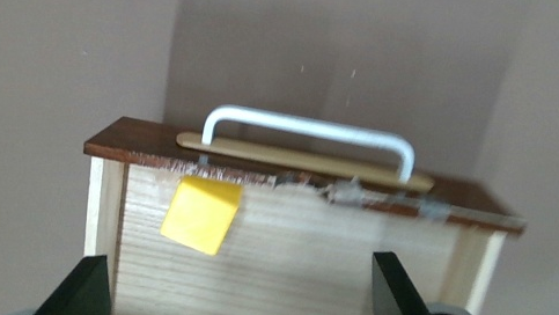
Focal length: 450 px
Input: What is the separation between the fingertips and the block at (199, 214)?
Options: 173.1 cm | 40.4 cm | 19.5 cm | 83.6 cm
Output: 19.5 cm
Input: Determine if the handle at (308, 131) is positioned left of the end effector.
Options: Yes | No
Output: No
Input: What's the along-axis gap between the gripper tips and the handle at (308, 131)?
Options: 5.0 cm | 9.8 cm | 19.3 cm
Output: 19.3 cm
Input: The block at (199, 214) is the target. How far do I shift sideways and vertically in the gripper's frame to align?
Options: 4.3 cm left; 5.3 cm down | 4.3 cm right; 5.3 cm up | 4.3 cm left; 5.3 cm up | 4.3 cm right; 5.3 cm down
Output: 4.3 cm left; 5.3 cm down
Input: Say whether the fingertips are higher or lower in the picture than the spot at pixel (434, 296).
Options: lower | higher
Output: higher
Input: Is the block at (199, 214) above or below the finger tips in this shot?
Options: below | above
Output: above
